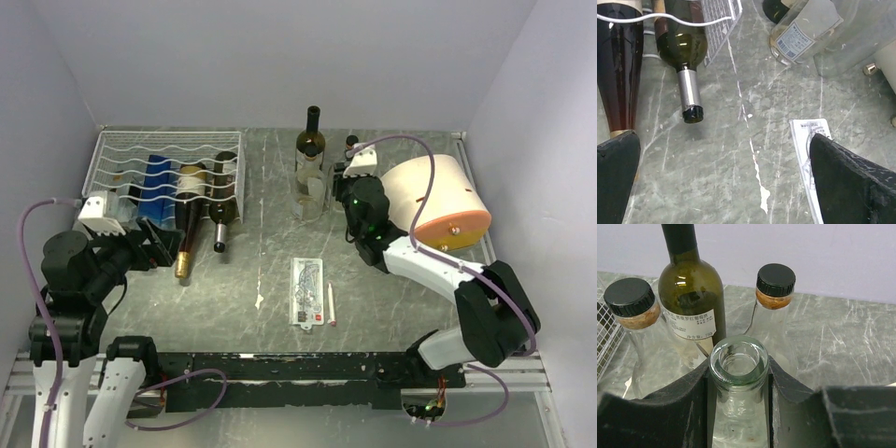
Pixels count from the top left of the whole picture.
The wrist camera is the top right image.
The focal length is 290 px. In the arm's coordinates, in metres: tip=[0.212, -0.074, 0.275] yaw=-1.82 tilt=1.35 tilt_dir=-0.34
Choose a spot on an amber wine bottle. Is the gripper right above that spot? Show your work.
Amber wine bottle: pixel (615, 60)
Where the gripper would land: (646, 198)
Gap right in the image: about -0.068 m
Gap up in the image: about 0.152 m
Image right, in the arm's axes = (cos(yaw), sin(yaw)) = (cos(-1.82), sin(-1.82)) = (-0.247, -0.969)
Image up, in the arm's axes = (-sin(yaw), cos(yaw)) = (0.969, -0.247)
Move = gap right * image right + gap up * image up = -0.068 * (-0.247, -0.969) + 0.152 * (0.969, -0.247) = (0.164, 0.028) m
New position = tip + move = (0.212, -0.074) + (0.164, 0.028) = (0.376, -0.046) m
Distance to move = sqrt(0.164^2 + 0.028^2) = 0.166 m
Lined up (within 0.02 m)? 0.166 >= 0.02, so no
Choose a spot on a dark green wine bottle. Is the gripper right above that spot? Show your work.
Dark green wine bottle: pixel (680, 40)
Where the gripper would land: (646, 198)
Gap right in the image: about 0.008 m
Gap up in the image: about 0.201 m
Image right, in the arm's axes = (cos(yaw), sin(yaw)) = (cos(-1.82), sin(-1.82)) = (-0.247, -0.969)
Image up, in the arm's axes = (-sin(yaw), cos(yaw)) = (0.969, -0.247)
Move = gap right * image right + gap up * image up = 0.008 * (-0.247, -0.969) + 0.201 * (0.969, -0.247) = (0.193, -0.057) m
New position = tip + move = (0.212, -0.074) + (0.193, -0.057) = (0.405, -0.131) m
Distance to move = sqrt(0.193^2 + (-0.057)^2) = 0.201 m
Lined up (within 0.02 m)? 0.201 >= 0.02, so no
